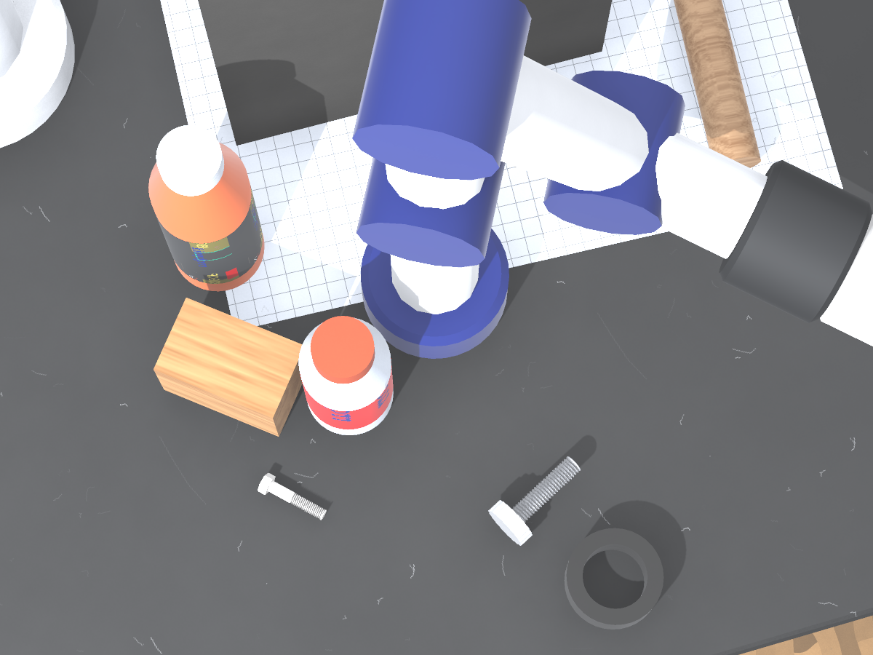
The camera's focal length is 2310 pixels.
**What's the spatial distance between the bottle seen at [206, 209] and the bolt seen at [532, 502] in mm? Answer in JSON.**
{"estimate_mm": 223}

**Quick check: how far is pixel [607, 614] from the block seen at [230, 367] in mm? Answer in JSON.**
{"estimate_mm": 222}

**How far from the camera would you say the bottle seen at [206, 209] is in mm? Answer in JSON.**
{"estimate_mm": 1080}

